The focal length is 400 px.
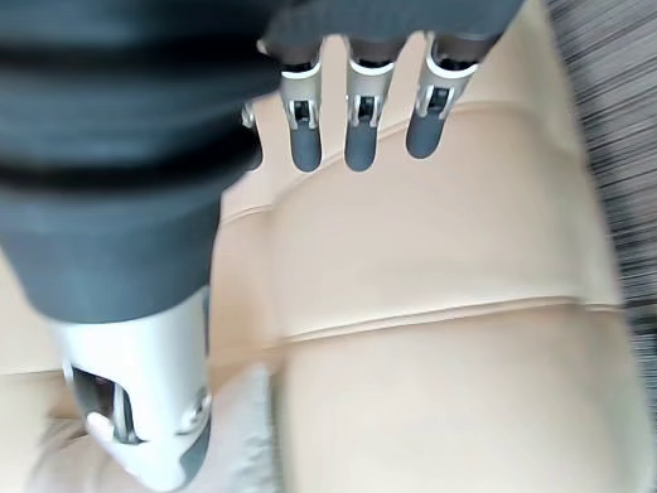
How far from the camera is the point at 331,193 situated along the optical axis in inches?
18.79

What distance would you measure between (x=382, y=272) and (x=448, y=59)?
312 millimetres

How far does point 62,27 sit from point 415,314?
37.7 centimetres

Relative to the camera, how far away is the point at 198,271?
7.0 cm

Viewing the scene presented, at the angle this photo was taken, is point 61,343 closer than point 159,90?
No

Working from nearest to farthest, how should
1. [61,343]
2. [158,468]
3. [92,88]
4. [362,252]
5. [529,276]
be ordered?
[92,88] < [61,343] < [158,468] < [529,276] < [362,252]

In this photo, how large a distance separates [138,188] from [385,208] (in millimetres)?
386

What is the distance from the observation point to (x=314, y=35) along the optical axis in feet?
0.254

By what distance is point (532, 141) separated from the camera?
435mm

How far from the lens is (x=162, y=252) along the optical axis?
0.060 metres

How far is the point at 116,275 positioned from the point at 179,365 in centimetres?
2.7

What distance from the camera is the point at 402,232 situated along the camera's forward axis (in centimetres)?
41.1

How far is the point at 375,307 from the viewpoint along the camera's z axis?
417mm

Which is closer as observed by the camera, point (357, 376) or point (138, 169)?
point (138, 169)

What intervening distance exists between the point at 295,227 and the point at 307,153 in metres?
0.331

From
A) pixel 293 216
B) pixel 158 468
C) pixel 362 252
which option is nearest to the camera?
pixel 158 468

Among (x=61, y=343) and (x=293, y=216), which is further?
(x=293, y=216)

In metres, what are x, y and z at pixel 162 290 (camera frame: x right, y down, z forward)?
(-0.028, 0.007, 0.064)

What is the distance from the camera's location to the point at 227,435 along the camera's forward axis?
1.439 ft

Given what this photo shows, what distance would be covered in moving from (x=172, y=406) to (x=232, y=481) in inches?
15.93

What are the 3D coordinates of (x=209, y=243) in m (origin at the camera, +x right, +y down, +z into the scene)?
(-0.022, -0.001, 0.071)

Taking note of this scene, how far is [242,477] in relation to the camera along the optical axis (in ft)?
1.393

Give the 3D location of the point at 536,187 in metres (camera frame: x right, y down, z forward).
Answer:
(0.195, -0.057, 0.408)
